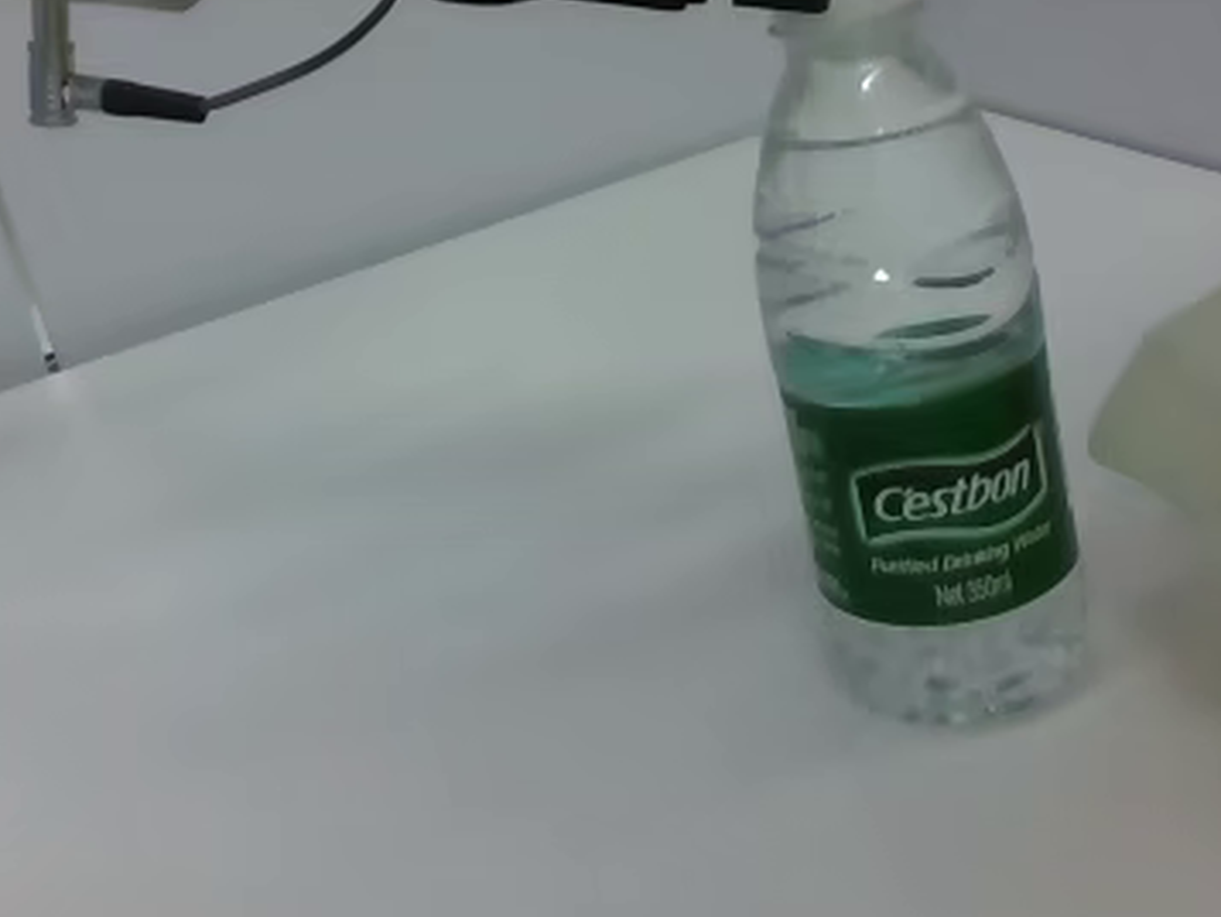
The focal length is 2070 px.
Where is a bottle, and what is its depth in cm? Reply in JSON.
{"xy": [901, 302], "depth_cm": 43.3}
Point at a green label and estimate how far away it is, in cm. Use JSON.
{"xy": [938, 514], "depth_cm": 44.3}
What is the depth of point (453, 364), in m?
0.763
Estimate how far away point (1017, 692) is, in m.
0.460
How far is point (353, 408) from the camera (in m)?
0.740
